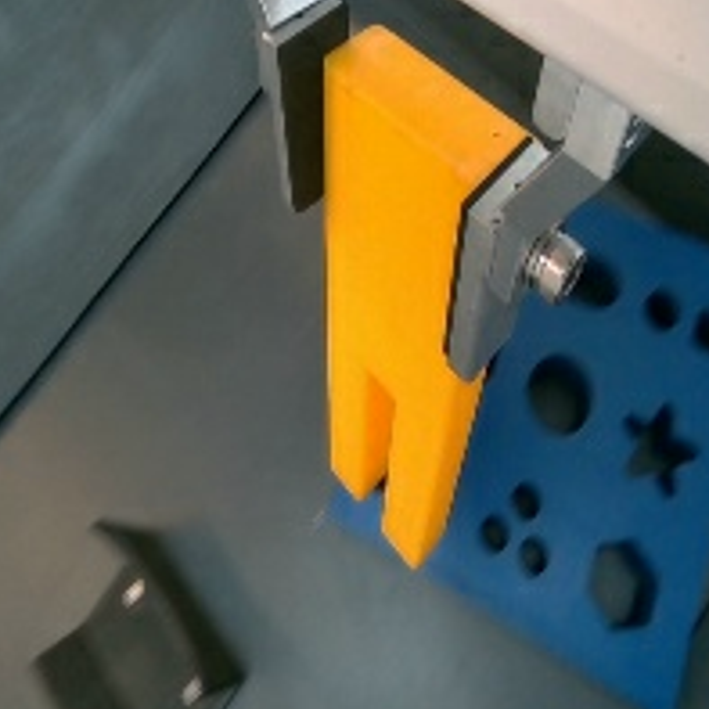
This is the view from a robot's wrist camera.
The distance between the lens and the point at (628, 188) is 17.5 in.
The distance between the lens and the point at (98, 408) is 19.5 in.
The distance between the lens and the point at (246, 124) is 21.0 in.
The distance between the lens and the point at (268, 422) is 18.2 in.
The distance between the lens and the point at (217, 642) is 16.4 in.
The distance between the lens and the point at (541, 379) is 16.6 in.
